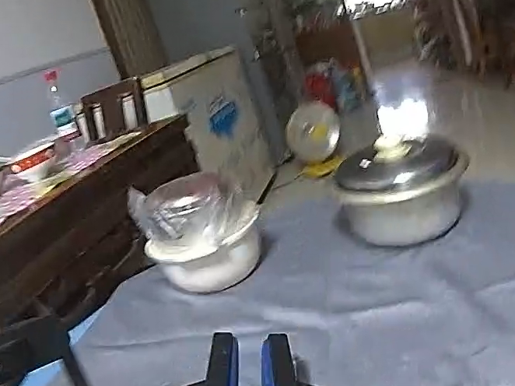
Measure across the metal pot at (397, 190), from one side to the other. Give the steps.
Real size ≈ 15.4 cm
Edges: (400, 138), (405, 245)
Size in the image = √((405 − 400)² + (245 − 138)²) = 107 px
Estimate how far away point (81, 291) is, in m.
0.786
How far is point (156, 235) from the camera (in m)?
0.707
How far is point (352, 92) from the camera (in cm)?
437.7
